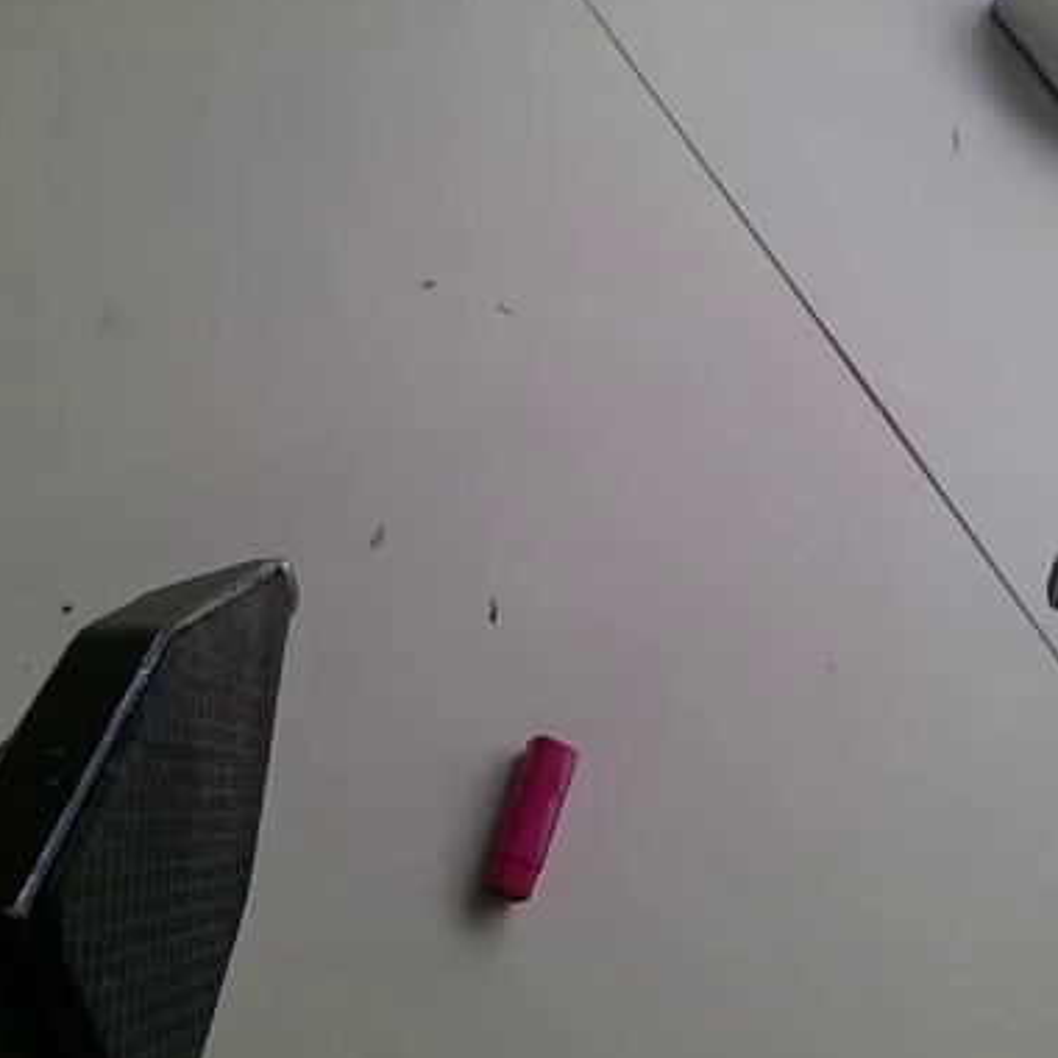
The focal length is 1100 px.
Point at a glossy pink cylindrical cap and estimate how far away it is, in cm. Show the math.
Pixel: (547, 764)
Edge pixels: (502, 897), (554, 742)
Size in the image = √((554 - 502)² + (897 - 742)²) = 163 px
True size ≈ 3.1 cm
Depth = focal length × true size / size in the image = 1100 × 3.1 / 163 = 20.9 cm
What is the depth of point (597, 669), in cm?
24.5
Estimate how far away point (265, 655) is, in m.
0.097
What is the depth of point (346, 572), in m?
0.237
